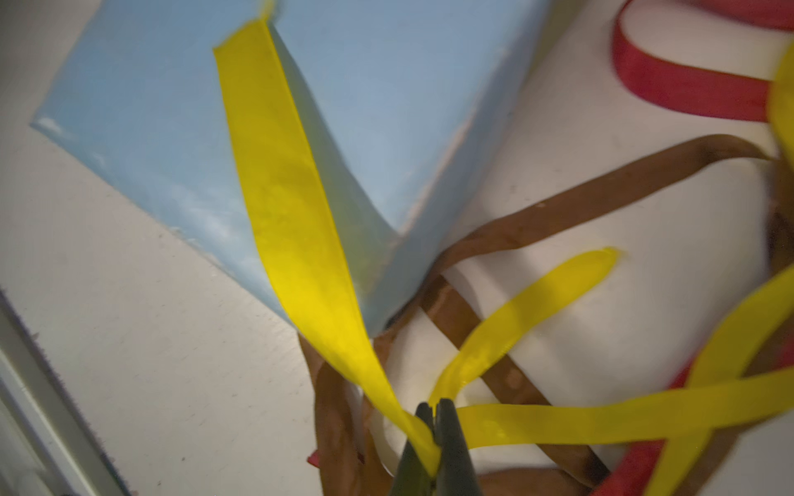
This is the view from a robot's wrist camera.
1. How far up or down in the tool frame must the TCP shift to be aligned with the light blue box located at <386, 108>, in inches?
up by 3.4 inches
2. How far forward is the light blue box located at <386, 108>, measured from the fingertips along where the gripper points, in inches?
~1.4 inches
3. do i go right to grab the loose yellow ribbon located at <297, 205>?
no
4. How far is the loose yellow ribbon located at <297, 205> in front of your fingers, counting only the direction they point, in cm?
~1.6 centimeters
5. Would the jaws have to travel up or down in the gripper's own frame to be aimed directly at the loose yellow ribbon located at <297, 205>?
up
